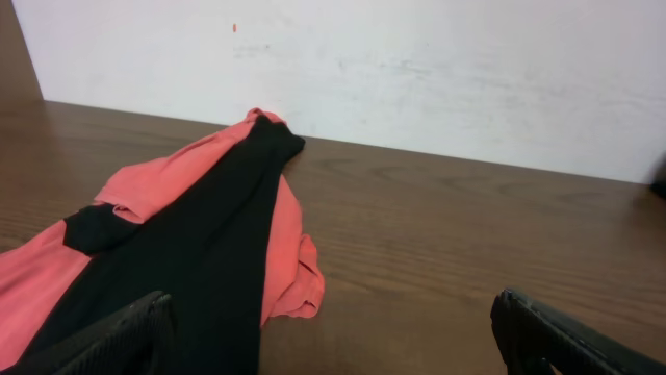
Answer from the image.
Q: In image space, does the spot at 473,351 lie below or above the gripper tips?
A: below
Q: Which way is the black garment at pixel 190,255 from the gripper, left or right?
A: left
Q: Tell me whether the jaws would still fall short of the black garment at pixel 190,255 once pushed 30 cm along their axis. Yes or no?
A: no
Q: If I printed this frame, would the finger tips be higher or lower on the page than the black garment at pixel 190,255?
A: lower
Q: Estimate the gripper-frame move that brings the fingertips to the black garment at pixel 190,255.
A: 12.9 cm left; 11.5 cm down; 17.4 cm forward
